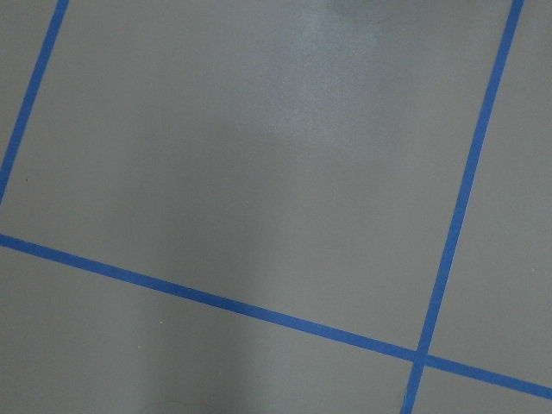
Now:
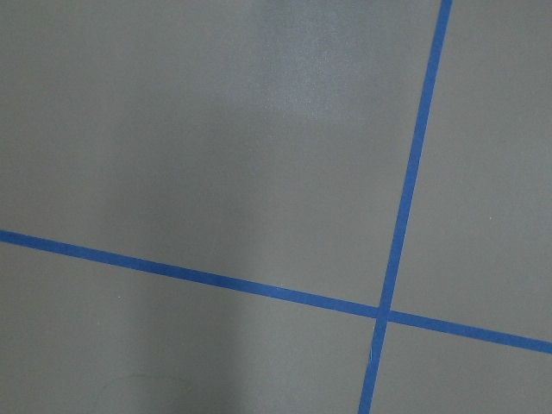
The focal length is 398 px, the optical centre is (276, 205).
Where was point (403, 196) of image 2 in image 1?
[447, 241]
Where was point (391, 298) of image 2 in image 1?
[429, 343]
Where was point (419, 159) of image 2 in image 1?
[466, 205]
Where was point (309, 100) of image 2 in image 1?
[360, 140]
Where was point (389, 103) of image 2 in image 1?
[439, 149]
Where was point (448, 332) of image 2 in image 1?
[484, 380]
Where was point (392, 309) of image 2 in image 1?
[429, 353]
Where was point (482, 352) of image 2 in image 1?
[517, 403]
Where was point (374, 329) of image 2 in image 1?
[411, 372]
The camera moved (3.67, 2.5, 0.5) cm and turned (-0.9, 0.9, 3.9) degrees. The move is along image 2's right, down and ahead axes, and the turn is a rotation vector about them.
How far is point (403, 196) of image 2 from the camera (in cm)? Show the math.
Same point in image 1: (447, 241)
Lens distortion: small
With the camera's turn undone = (447, 241) rotated by (0.9, -0.9, -3.9) degrees = (441, 223)
Shift in x = 441 - 403 = 38 px
Pixels from centre = 441 - 276 = 165 px
Depth = (focal length × move right - pixels from centre × move ahead) / shift = (398 × 3.67 - 165 × 0.5) / 38 = (1460.66 - 82.5) / 38 = 1378.16 / 38 = 36.3 cm
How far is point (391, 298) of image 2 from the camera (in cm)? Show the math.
Same point in image 1: (429, 343)
Lens distortion: small
With the camera's turn undone = (429, 343) rotated by (0.9, -0.9, -3.9) degrees = (430, 325)
Shift in x = 430 - 391 = 39 px
Pixels from centre = 430 - 276 = 154 px
Depth = (focal length × move right - pixels from centre × move ahead) / shift = (398 × 3.67 - 154 × 0.5) / 39 = (1460.66 - 77) / 39 = 1383.66 / 39 = 35.5 cm
